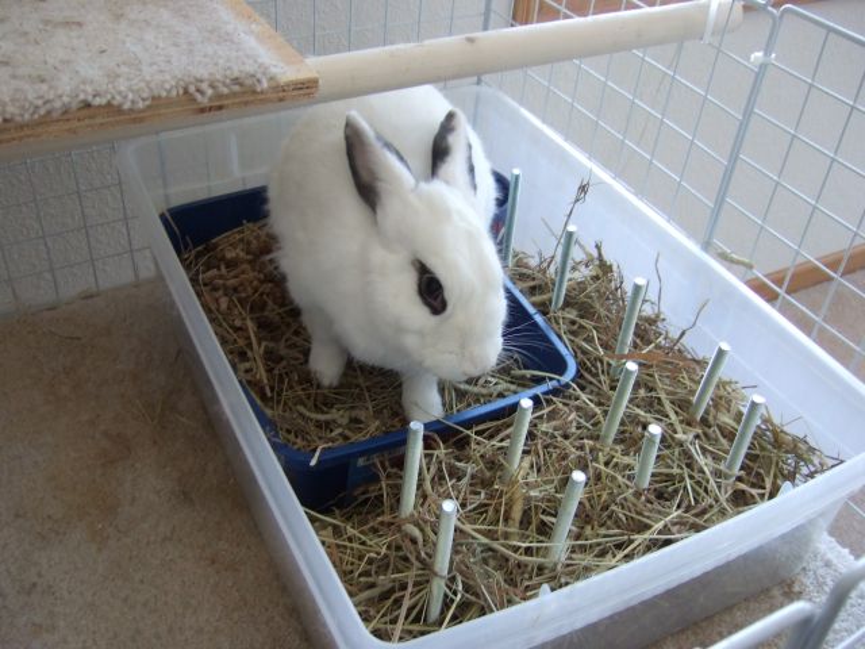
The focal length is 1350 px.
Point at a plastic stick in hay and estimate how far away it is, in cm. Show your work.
Pixel: (441, 559)
Endpoints: (431, 623), (450, 499)
Apparent size = sqrt((450 - 431)**2 + (623 - 499)**2) = 125 px
Real size ~ 7.7 cm
Depth = focal length * real size / apparent size = 1350 * 7.7 / 125 = 83.2 cm
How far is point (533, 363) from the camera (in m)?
1.10
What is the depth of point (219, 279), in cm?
112.8
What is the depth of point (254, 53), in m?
0.77
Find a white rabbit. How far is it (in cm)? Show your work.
Pixel: (391, 241)
Endpoints: (358, 98), (431, 417)
Apparent size = sqrt((431 - 358)**2 + (417 - 98)**2) = 327 px
Real size ~ 22.7 cm
Depth = focal length * real size / apparent size = 1350 * 22.7 / 327 = 93.7 cm
